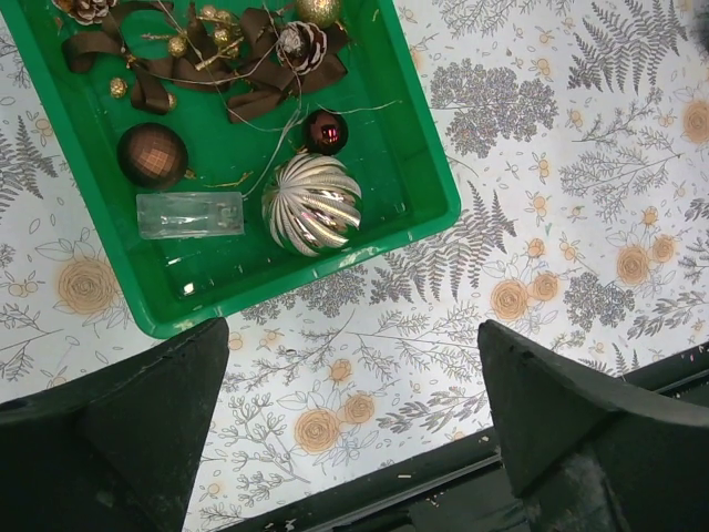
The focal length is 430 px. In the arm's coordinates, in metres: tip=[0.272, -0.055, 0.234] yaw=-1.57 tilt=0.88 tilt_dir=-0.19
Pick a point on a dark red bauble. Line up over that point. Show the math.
Dark red bauble: pixel (326, 128)
Going straight down, the gripper lands at: (294, 289)
Offset right in the image ≈ 0.019 m
Offset up in the image ≈ 0.127 m
Image right, in the arm's axes = (cos(yaw), sin(yaw)) = (cos(-1.57), sin(-1.57)) = (0.001, -1.000)
Image up, in the arm's axes = (-sin(yaw), cos(yaw)) = (1.000, 0.001)
Move = offset right × image right + offset up × image up = 0.019 × (0.001, -1.000) + 0.127 × (1.000, 0.001) = (0.127, -0.019) m
Goal = tip + move = (0.272, -0.055) + (0.127, -0.019) = (0.399, -0.074) m
Distance to move = √(0.127² + (-0.019)²) = 0.128 m
Lined up before moving (within 0.02 m)? 0.128 ≥ 0.02, so no
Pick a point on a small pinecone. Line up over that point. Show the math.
Small pinecone: pixel (301, 49)
Going straight down, the gripper lands at: (294, 289)
Offset right in the image ≈ -0.001 m
Offset up in the image ≈ 0.184 m
Image right, in the arm's axes = (cos(yaw), sin(yaw)) = (cos(-1.57), sin(-1.57)) = (0.001, -1.000)
Image up, in the arm's axes = (-sin(yaw), cos(yaw)) = (1.000, 0.001)
Move = offset right × image right + offset up × image up = -0.001 × (0.001, -1.000) + 0.184 × (1.000, 0.001) = (0.184, 0.001) m
Goal = tip + move = (0.272, -0.055) + (0.184, 0.001) = (0.456, -0.054) m
Distance to move = √(0.184² + 0.001²) = 0.184 m
Lined up before moving (within 0.02 m)? 0.184 ≥ 0.02, so no
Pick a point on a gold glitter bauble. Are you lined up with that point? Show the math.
Gold glitter bauble: pixel (119, 88)
Going straight down, the gripper lands at: (294, 289)
Offset right in the image ≈ -0.135 m
Offset up in the image ≈ 0.150 m
Image right, in the arm's axes = (cos(yaw), sin(yaw)) = (cos(-1.57), sin(-1.57)) = (0.001, -1.000)
Image up, in the arm's axes = (-sin(yaw), cos(yaw)) = (1.000, 0.001)
Move = offset right × image right + offset up × image up = -0.135 × (0.001, -1.000) + 0.150 × (1.000, 0.001) = (0.150, 0.135) m
Goal = tip + move = (0.272, -0.055) + (0.150, 0.135) = (0.422, 0.080) m
Distance to move = √(0.150² + 0.135²) = 0.202 m
Lined up (within 0.02 m)? 0.202 ≥ 0.02, so no
